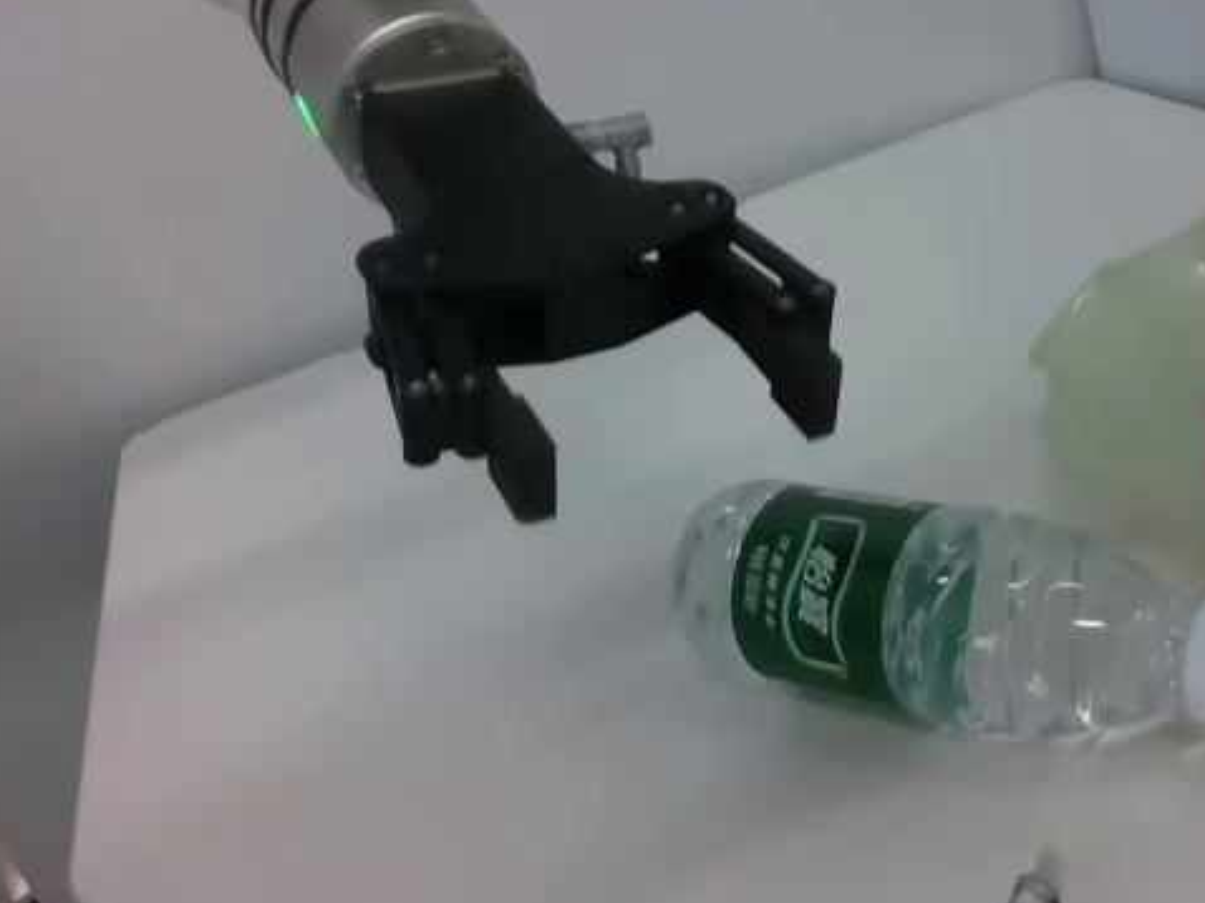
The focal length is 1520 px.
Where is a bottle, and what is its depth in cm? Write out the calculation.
Position in the image: (964, 616)
Edges: (964, 729), (1000, 513)
Apparent size = sqrt((1000 - 964)**2 + (729 - 513)**2) = 219 px
True size ~ 5.9 cm
Distance from the camera = focal length * true size / apparent size = 1520 * 5.9 / 219 = 40.9 cm
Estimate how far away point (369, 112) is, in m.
0.378
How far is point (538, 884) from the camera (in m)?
0.421
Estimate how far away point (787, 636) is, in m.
0.430
